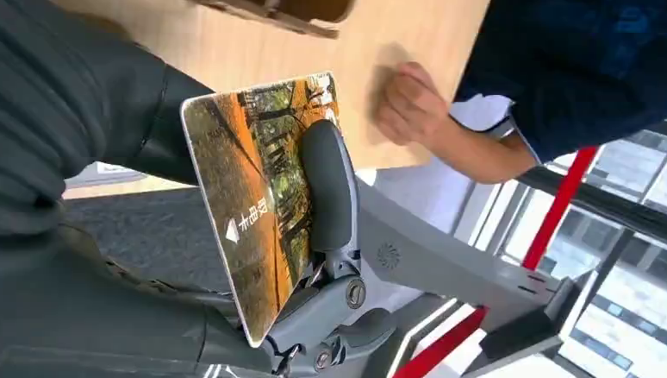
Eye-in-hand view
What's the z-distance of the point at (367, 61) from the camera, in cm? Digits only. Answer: 41.1
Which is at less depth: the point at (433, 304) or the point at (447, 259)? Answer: point at (447, 259)
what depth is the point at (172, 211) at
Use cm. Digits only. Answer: 122.9
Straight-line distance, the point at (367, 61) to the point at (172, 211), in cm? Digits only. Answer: 102.2
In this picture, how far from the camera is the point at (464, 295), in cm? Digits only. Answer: 112.9
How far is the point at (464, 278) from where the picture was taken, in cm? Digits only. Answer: 111.9
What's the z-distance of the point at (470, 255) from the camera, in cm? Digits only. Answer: 118.8
